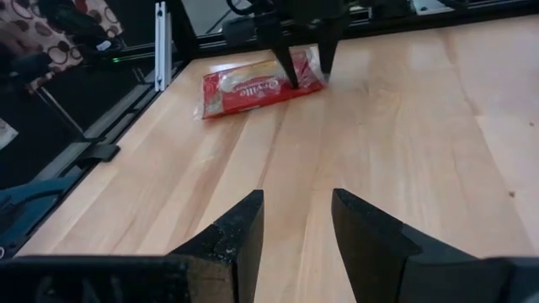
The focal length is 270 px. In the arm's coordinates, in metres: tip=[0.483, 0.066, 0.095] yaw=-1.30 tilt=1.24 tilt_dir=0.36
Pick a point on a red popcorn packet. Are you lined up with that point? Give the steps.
Red popcorn packet: pixel (246, 87)
Spot straight below the gripper: (325, 297)
Error right in the image ≈ -0.063 m
Error up in the image ≈ 0.258 m
Image right, in the arm's axes = (cos(yaw), sin(yaw)) = (cos(-1.30), sin(-1.30)) = (0.267, -0.964)
Image up, in the arm's axes = (-sin(yaw), cos(yaw)) = (0.964, 0.267)
Move = error right × image right + error up × image up = -0.063 × (0.267, -0.964) + 0.258 × (0.964, 0.267) = (0.232, 0.130) m
New position = tip + move = (0.483, 0.066) + (0.232, 0.130) = (0.715, 0.196) m
Length of the move = √(0.232² + 0.130²) = 0.266 m
Lined up (within 0.02 m)? 0.266 ≥ 0.02, so no
